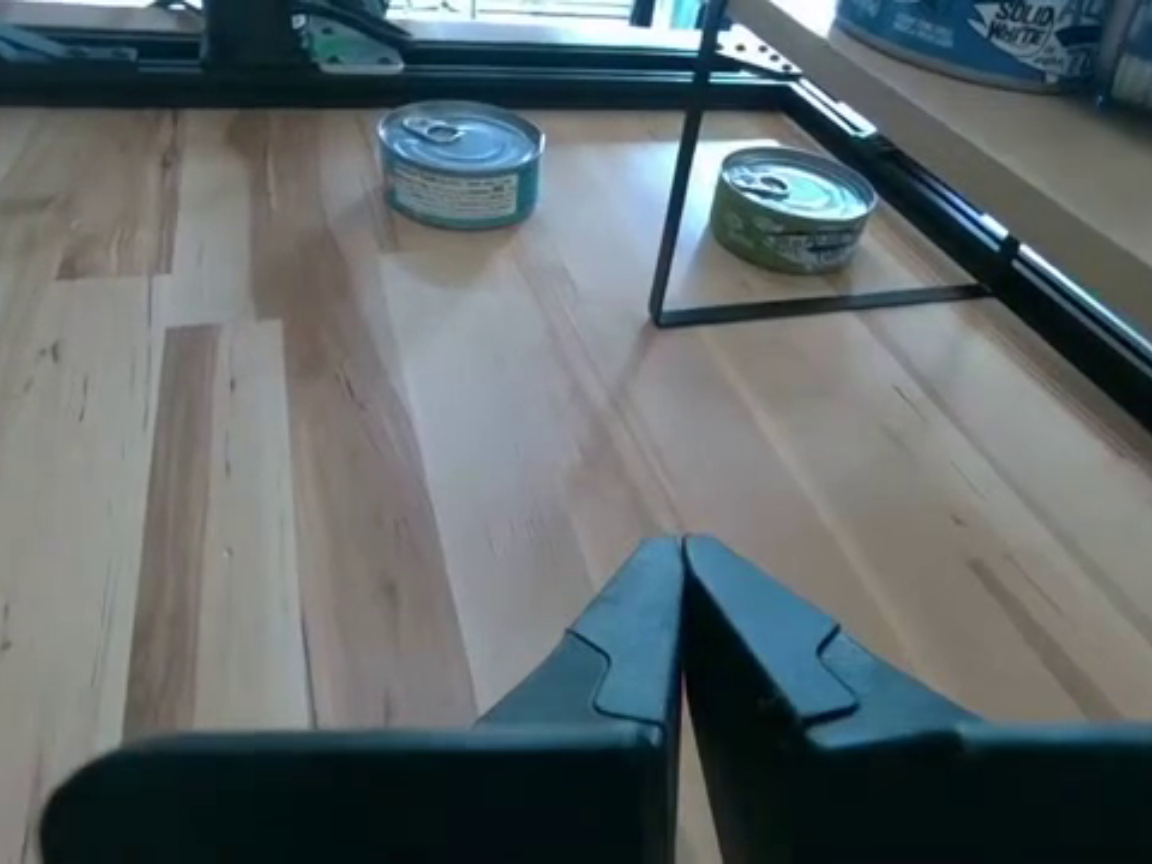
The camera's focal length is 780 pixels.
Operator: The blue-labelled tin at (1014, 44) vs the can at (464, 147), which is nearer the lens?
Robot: The nearer one is the blue-labelled tin.
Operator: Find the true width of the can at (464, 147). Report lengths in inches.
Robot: 3.1 inches wide.
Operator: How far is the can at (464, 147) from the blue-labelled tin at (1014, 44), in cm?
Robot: Looks like 27.4 centimetres.
